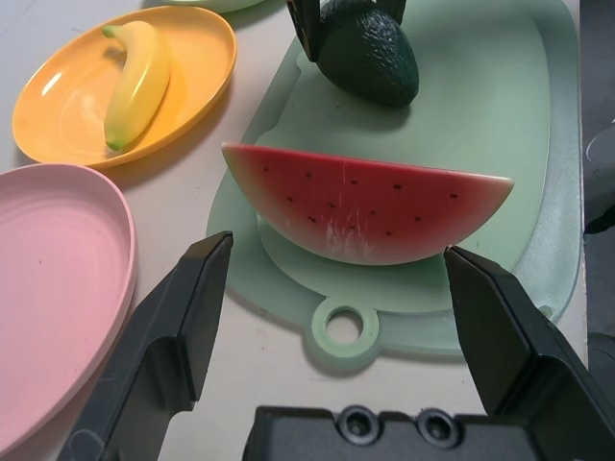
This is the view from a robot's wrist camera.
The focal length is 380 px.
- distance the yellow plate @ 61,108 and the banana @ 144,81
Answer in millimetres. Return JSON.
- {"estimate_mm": 104}
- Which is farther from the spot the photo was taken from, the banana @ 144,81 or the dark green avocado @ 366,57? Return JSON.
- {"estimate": "banana"}
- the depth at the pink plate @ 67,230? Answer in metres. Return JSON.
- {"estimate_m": 0.269}
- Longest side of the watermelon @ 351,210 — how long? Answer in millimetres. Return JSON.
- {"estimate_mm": 113}
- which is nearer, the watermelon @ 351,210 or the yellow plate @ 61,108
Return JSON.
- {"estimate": "watermelon"}
